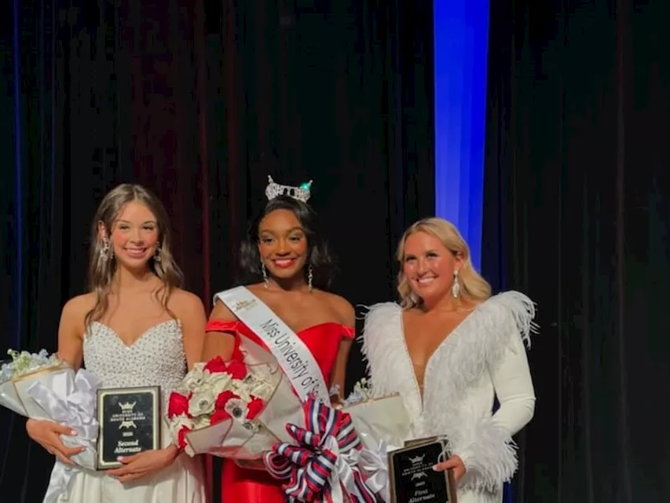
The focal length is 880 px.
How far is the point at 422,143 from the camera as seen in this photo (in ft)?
11.6

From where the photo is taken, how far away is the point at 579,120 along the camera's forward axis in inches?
140

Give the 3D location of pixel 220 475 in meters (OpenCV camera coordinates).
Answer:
(-0.47, 0.92, 3.57)

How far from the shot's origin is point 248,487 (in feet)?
8.03

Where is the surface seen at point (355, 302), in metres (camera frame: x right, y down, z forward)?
(0.08, 0.20, 3.47)

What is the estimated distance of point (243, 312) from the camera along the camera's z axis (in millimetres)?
2656

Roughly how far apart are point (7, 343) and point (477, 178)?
206 cm

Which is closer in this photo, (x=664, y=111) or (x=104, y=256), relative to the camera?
(x=104, y=256)

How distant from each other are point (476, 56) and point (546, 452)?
65.0 inches

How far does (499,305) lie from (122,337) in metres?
1.10

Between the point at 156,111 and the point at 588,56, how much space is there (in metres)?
1.74

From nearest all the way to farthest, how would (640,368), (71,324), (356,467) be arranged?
(356,467) → (71,324) → (640,368)

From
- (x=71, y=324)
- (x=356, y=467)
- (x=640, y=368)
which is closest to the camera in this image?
(x=356, y=467)

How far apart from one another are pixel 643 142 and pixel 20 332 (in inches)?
102

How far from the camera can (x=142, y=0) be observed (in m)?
3.54

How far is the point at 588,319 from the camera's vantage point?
3.51 m

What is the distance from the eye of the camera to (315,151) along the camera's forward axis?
138 inches

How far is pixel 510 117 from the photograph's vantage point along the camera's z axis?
3.58 metres

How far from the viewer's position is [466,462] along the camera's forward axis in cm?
226

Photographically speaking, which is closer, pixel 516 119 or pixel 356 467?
pixel 356 467

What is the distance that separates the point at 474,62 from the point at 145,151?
144cm

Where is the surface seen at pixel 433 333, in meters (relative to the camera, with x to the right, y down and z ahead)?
(0.27, 0.23, 2.47)

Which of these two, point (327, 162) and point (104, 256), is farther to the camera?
point (327, 162)
